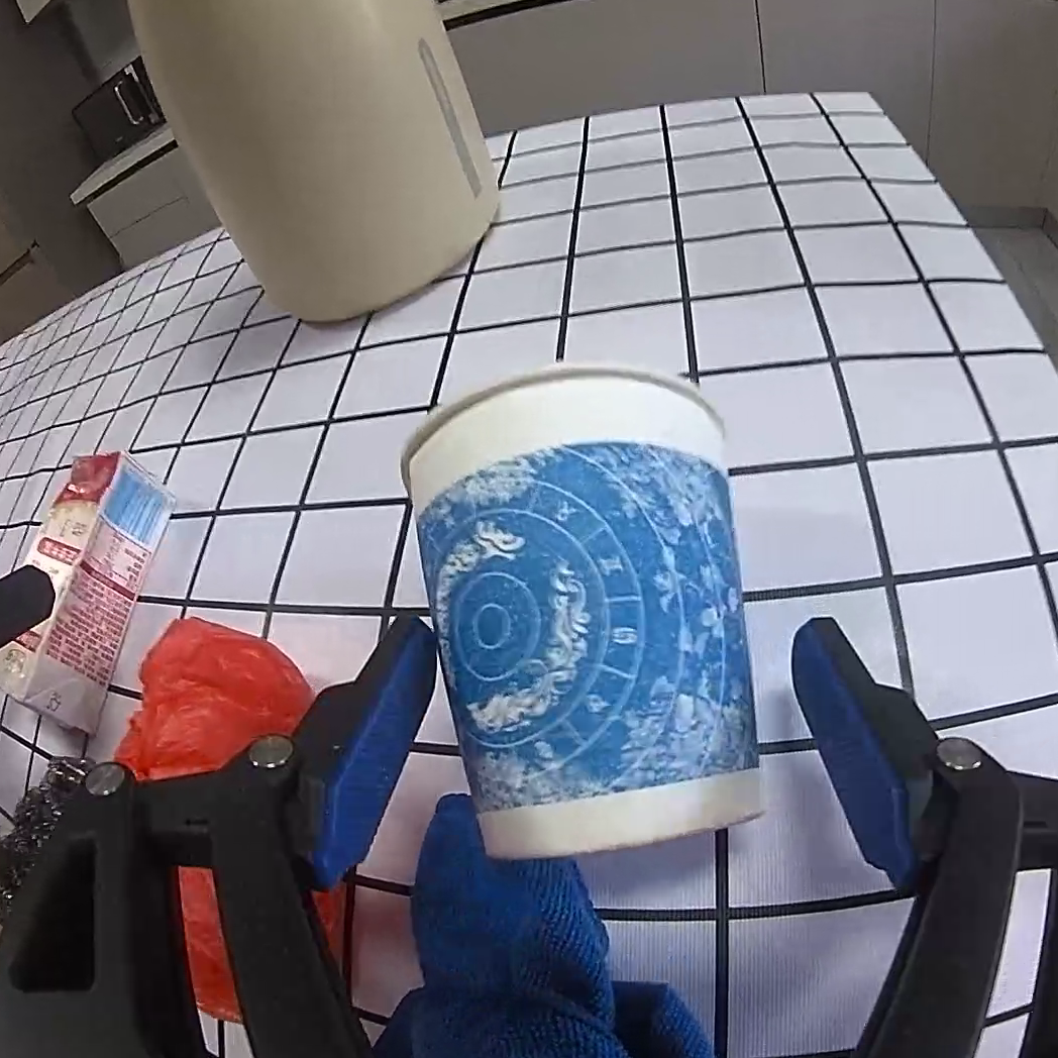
which one is more distant the carton or the blue cloth
The carton.
How wide does the blue patterned paper cup measure?
Approximately 5.6 centimeters.
